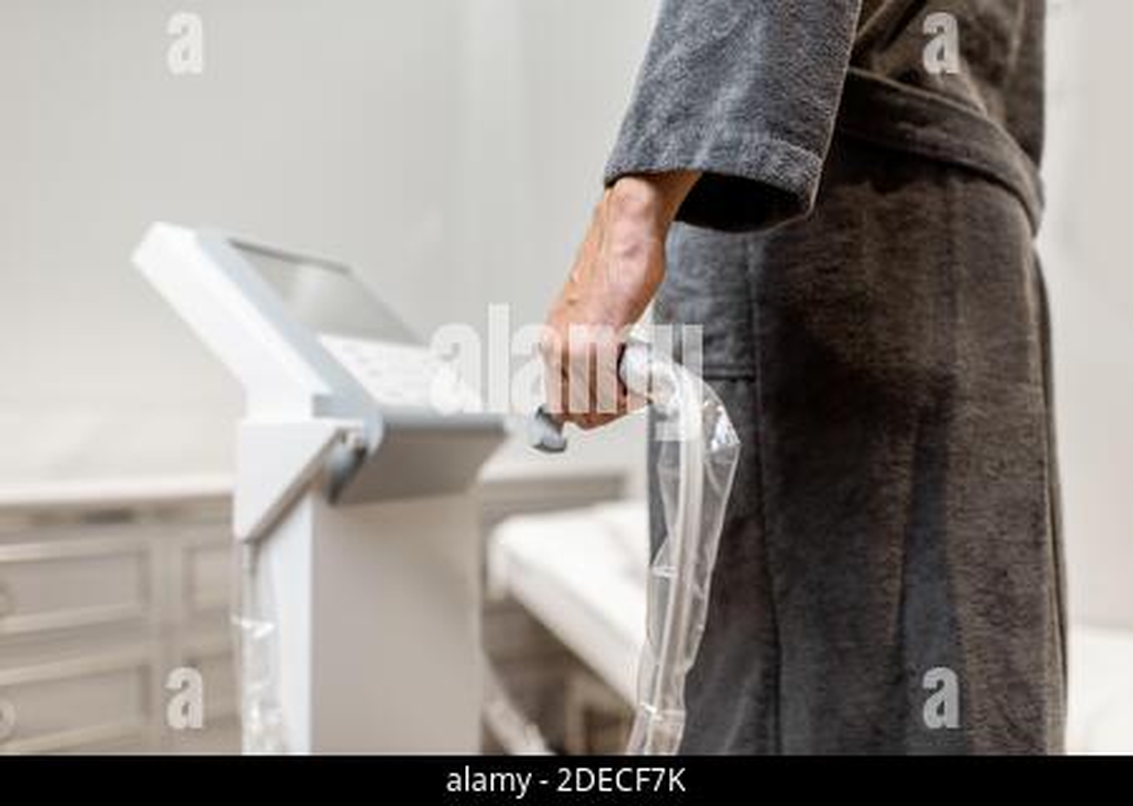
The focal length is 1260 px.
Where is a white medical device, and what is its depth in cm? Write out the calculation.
Pixel: (341, 497)
Endpoints: (270, 250), (416, 749)
Size in pixels = sqrt((416 - 270)^2 + (749 - 250)^2) = 520 px
Physical size: about 48.8 cm
Distance from the camera = focal length * physical size / size in pixels = 1260 * 48.8 / 520 = 118.2 cm
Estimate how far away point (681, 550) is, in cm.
90.0
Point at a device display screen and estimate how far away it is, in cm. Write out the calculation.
Pixel: (326, 295)
Endpoints: (235, 245), (414, 343)
Size in pixels = sqrt((414 - 235)^2 + (343 - 245)^2) = 204 px
Physical size: about 21.3 cm
Distance from the camera = focal length * physical size / size in pixels = 1260 * 21.3 / 204 = 131.6 cm
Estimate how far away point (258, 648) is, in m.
1.167
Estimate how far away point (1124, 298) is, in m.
1.585
